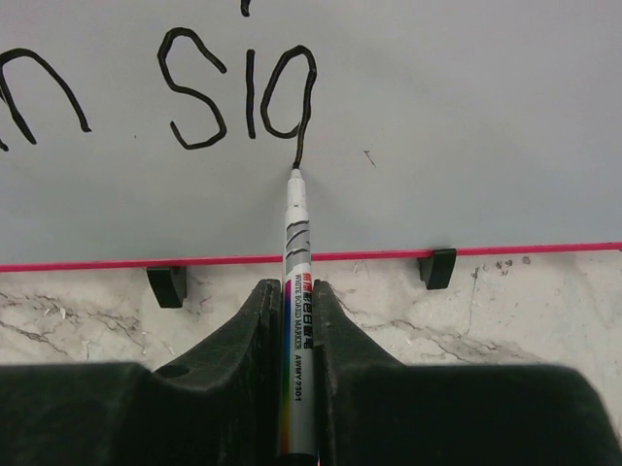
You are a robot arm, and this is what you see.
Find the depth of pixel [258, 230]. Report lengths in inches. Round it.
9 inches
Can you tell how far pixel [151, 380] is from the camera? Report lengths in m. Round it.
0.04 metres
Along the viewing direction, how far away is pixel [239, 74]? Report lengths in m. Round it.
0.16 metres
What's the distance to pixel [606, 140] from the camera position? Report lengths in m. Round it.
0.19 metres
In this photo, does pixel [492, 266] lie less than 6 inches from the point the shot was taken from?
No
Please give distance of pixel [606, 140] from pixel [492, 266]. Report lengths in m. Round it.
0.10 metres
